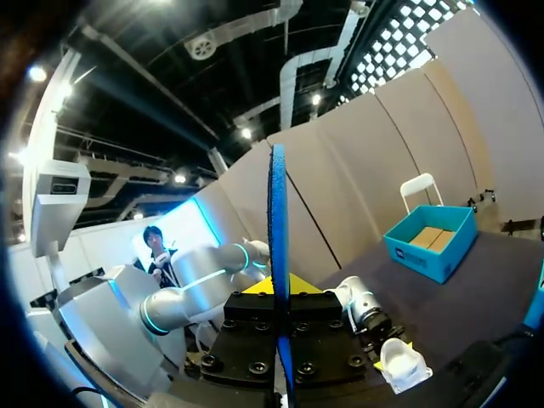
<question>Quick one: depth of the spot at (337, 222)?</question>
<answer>The spot at (337, 222) sits about 1.81 meters away.</answer>
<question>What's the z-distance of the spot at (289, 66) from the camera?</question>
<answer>Depth: 3.69 meters.</answer>
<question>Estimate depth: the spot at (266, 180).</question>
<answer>It's 1.79 meters away.</answer>
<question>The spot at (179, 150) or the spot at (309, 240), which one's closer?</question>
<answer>It looks like the spot at (309, 240) is nearer.</answer>
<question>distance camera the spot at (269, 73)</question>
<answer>3.83 meters, roughly.</answer>
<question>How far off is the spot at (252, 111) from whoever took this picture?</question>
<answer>5.31 meters from the camera.</answer>
